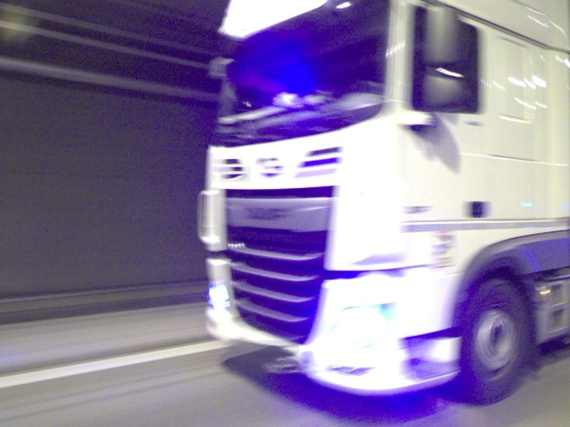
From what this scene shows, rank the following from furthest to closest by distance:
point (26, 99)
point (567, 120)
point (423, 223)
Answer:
1. point (26, 99)
2. point (567, 120)
3. point (423, 223)

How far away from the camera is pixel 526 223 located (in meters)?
4.25

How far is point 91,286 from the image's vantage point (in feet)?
29.4

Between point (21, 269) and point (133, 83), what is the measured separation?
335 cm

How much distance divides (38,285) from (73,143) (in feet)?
7.31

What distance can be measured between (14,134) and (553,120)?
7.55 meters

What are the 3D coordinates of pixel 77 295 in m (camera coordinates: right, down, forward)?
(-3.26, 1.26, 8.71)

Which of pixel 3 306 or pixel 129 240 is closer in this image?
pixel 3 306

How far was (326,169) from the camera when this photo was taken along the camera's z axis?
168 inches

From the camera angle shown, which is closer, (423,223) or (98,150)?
(423,223)

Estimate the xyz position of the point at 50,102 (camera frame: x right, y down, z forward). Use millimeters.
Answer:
(-3692, -1700, 8706)

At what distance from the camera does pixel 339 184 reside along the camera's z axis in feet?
13.5

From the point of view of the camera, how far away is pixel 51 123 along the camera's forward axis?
8686 millimetres

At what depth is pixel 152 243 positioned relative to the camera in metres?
9.59

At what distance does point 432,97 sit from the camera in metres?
3.67

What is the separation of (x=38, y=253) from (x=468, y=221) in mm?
7030

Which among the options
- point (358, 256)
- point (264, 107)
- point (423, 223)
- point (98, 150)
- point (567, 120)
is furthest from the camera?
point (98, 150)

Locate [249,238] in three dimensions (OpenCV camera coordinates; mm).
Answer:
(-343, 244, 5306)

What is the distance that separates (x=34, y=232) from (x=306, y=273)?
568cm

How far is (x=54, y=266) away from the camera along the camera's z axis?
28.4 ft

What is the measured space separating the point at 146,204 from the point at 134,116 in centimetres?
148

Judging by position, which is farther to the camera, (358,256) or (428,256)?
(358,256)

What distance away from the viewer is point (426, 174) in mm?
3684
